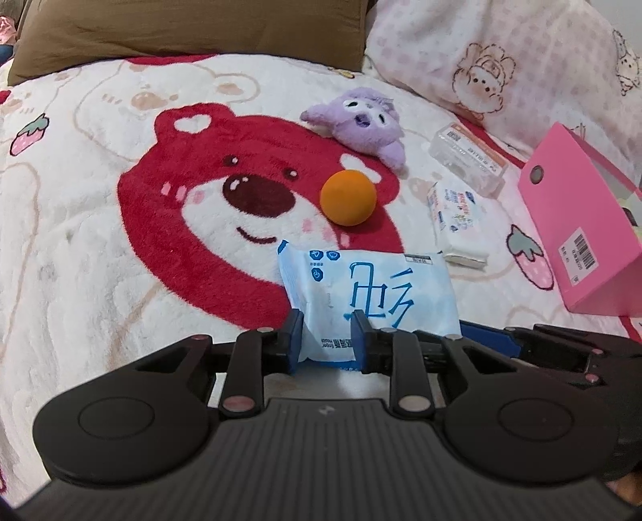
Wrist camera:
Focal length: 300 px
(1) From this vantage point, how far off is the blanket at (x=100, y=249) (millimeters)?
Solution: 151 mm.
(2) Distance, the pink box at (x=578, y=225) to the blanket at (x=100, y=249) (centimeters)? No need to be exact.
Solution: 41 cm.
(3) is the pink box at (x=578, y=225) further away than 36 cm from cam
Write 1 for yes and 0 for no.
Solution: 0
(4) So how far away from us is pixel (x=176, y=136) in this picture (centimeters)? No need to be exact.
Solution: 23 cm.
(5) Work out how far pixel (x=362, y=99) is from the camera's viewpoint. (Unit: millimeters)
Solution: 277 mm.
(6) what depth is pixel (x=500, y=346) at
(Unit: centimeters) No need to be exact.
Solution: 15 cm.
